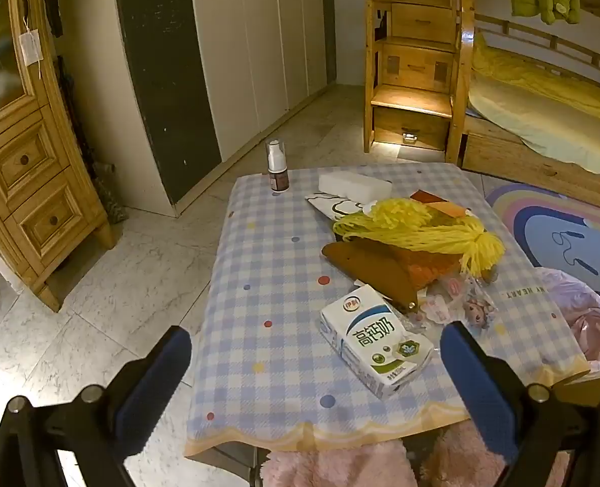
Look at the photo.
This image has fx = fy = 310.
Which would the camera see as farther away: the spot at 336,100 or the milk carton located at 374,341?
the spot at 336,100
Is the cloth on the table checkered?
Yes, the tablecloth has a blue and white checkered pattern.
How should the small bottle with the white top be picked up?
Grip it gently around its body and keep it upright so it doesn't tip or spill.
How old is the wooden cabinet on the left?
Can't tell from the photo.
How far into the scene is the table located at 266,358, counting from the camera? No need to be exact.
roughly 32 centimeters
